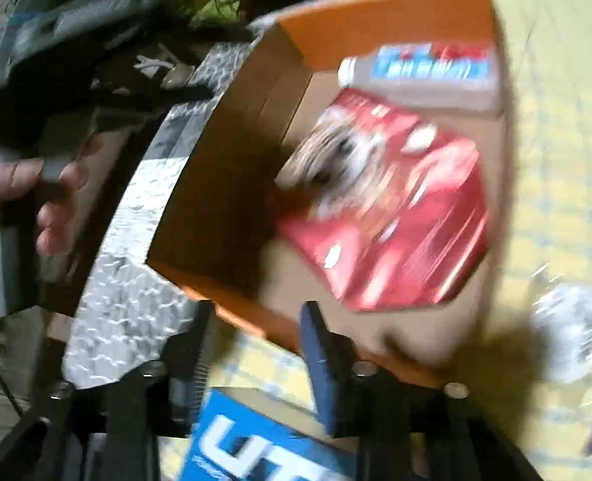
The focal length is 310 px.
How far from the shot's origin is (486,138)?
0.690 ft

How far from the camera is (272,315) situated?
23.3 cm

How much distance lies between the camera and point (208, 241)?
0.960 ft

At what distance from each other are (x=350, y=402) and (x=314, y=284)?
0.174 meters

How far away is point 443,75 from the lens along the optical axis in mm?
203

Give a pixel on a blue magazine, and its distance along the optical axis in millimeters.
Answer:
(267, 475), 143 millimeters

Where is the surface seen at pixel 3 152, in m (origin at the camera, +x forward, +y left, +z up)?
(0.101, 0.148, 0.045)

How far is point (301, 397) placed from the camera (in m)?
0.213

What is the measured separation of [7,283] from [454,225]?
252 millimetres

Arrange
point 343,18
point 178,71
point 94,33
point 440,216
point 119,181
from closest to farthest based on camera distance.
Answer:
point 94,33
point 440,216
point 343,18
point 119,181
point 178,71

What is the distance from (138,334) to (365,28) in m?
0.425

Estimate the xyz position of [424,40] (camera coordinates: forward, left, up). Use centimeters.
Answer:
(22.8, -12.6, 18.1)

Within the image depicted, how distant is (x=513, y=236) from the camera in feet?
0.589

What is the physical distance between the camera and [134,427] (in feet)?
0.170

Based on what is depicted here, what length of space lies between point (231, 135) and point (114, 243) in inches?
11.91

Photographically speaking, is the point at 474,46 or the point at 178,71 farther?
the point at 178,71

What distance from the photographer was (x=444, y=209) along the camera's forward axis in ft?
0.587

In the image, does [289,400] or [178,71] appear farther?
[178,71]
